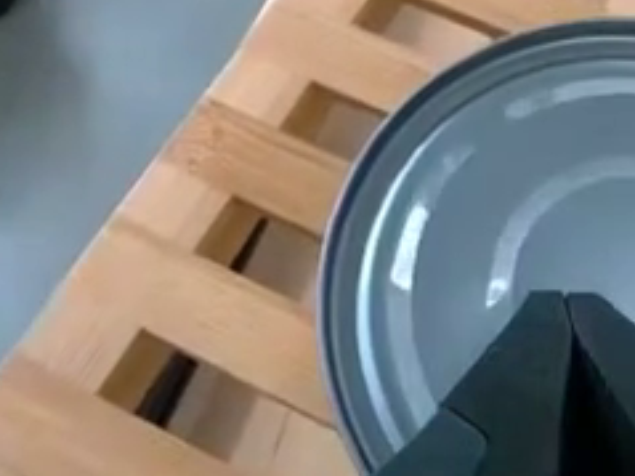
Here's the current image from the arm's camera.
The depth of the spot at column 601, row 184 is 13.1 centimeters.
Relative to the camera, the spot at column 439, row 118 sits at a depth of 13.6 centimeters.
As the crow flies, the spot at column 439, row 118 to the spot at column 601, row 184 is 2.8 centimeters.
Looking through the camera, the spot at column 235, row 179 is about 16.3 centimeters away.
Of the spot at column 367, row 416 and the spot at column 450, row 472, the one in front from the camera's view is the spot at column 450, row 472.
The estimated depth of the spot at column 519, row 285 from the camera is 12.8 centimeters.
